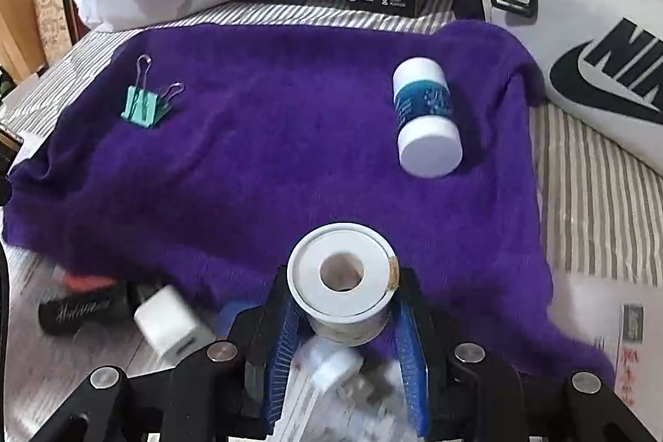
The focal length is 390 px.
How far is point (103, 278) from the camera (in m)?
0.188
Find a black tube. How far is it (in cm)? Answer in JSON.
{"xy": [82, 309], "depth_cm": 16.9}
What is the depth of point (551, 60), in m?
0.238
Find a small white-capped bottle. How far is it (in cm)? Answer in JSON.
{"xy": [425, 115], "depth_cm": 21.2}
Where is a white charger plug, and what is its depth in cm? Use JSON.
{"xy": [167, 322], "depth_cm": 15.9}
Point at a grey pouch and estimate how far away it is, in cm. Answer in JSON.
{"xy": [656, 65], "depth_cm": 17.8}
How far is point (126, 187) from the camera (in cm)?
24.0
